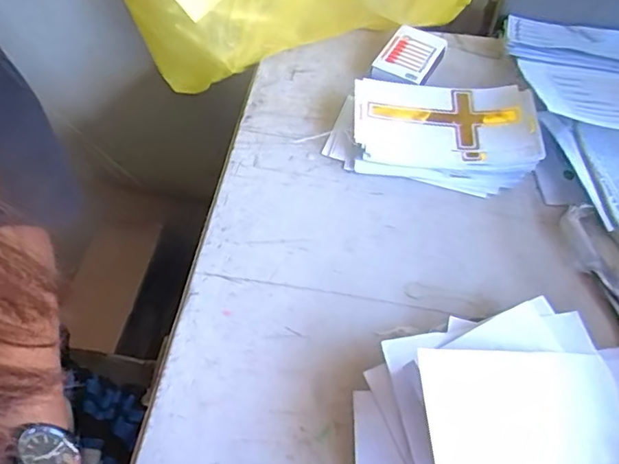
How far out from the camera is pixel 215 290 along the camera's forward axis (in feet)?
0.97

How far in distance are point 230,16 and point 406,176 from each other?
0.16 meters

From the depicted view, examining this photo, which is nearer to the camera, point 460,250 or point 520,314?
point 520,314

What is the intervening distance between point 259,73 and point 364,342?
8.42 inches

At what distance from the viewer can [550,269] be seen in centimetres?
30.5

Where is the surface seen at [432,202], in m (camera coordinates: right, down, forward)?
(0.075, -0.018, 0.331)

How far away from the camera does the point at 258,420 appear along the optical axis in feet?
0.85

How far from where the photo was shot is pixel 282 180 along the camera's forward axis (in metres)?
0.34

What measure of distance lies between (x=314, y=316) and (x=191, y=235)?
61.9cm

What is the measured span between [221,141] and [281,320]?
0.55 metres

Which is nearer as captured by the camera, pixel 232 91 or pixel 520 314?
pixel 520 314

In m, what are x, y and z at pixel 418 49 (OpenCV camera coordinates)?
(0.077, -0.130, 0.389)

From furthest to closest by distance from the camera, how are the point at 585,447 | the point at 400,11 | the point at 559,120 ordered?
the point at 400,11 > the point at 559,120 > the point at 585,447

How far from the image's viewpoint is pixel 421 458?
9.43 inches

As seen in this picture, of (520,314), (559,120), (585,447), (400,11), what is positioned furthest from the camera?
(400,11)

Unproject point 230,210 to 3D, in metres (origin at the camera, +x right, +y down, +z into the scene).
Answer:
(-0.047, -0.013, 0.327)

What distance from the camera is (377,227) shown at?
1.049 feet

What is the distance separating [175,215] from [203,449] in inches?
25.49

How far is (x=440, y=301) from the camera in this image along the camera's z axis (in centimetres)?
29.5

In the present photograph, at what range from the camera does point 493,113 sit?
0.35 m

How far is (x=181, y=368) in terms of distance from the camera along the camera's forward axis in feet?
0.89

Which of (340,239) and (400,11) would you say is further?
(400,11)

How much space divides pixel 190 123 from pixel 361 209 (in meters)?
0.53
